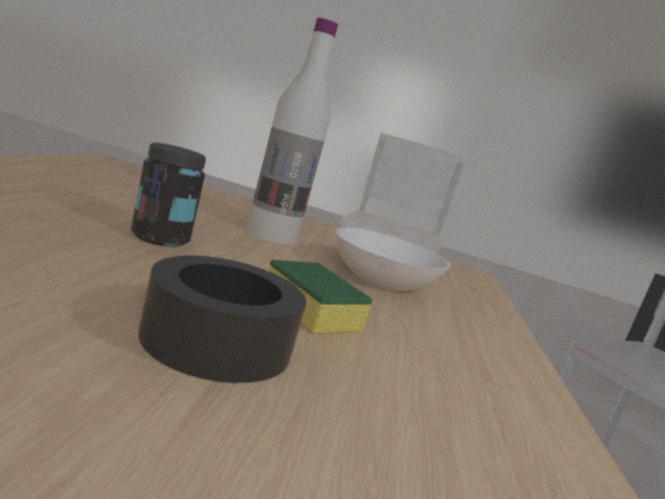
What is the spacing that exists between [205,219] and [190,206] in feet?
0.55

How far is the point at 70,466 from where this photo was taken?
0.24m

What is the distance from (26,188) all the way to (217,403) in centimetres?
47.4

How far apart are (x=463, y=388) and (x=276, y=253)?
32.0 centimetres

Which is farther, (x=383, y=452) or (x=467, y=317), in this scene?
(x=467, y=317)

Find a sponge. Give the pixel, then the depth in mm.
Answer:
[325,297], 449 mm

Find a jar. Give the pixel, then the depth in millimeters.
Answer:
(168, 195), 550 millimeters

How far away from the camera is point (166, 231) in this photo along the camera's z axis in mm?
561

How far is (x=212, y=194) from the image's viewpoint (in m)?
0.92

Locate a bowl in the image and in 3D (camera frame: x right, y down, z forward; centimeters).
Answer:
[384,267], at (6.2, 2.1, 61.1)

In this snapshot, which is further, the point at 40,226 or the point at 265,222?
the point at 265,222

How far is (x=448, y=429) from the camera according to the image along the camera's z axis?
36.2 cm

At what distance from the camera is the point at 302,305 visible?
1.239 ft

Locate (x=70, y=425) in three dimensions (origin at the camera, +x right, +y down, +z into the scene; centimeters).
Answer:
(-13.1, 8.8, 26.1)

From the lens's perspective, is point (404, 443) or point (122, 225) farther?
point (122, 225)

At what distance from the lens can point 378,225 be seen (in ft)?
7.60

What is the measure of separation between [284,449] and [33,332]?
18.0cm

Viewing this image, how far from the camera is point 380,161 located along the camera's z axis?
8.224 feet

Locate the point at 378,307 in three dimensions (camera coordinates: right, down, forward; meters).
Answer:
(0.051, 0.064, 0.578)

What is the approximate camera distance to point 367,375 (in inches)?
16.03
